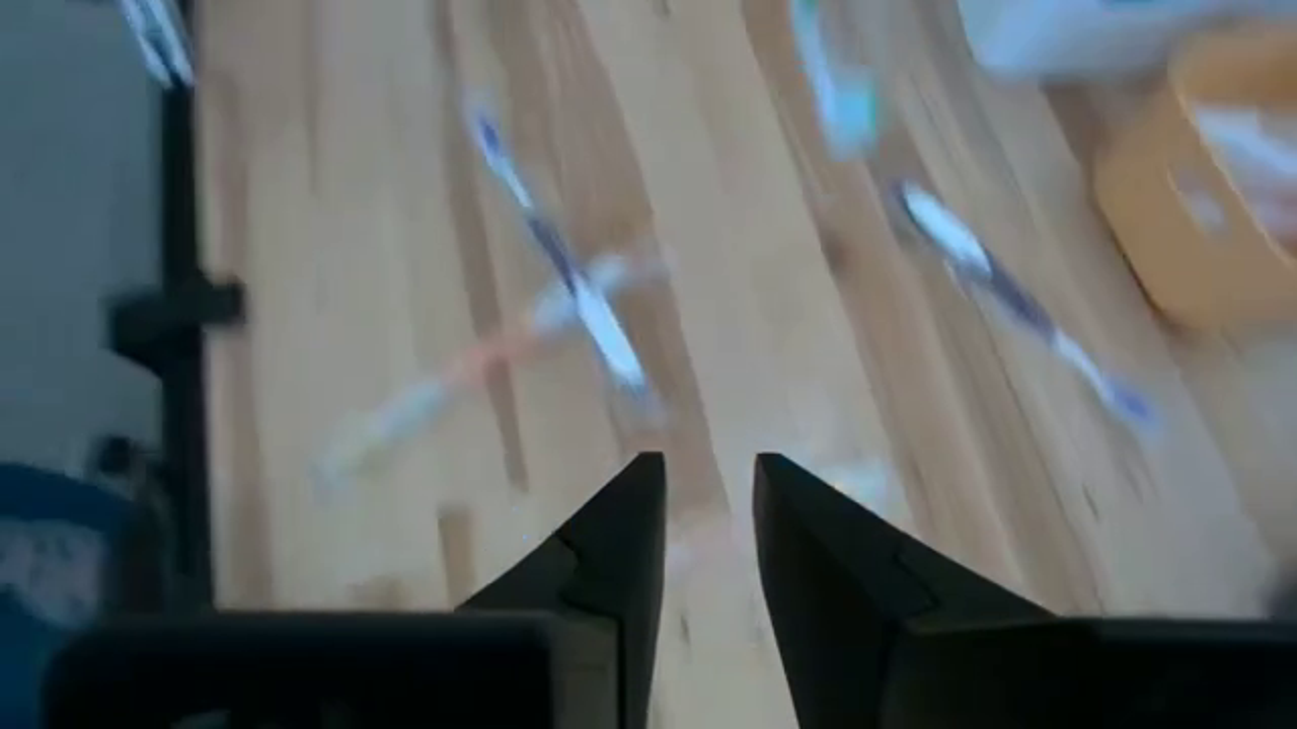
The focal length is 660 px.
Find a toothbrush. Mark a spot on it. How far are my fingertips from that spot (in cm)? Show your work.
Where the fingertips would meet: at (715, 479), depth ~ 10.9 cm
Toothbrush: at (975, 270), depth ~ 36.2 cm
Forward = object depth - fingertip depth = 36.2 - 10.9 = 25.3 cm
Right of the fingertips ~ 16.9 cm
Down from the fingertips ~ -7.3 cm
Total distance = sqrt(forward**2 + right**2 + down**2) = sqrt(25.3**2 + 16.9**2 + (-7.3)**2) = 31.3 cm
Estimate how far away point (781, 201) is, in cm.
37.0
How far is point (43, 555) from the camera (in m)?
0.269
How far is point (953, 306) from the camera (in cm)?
35.7
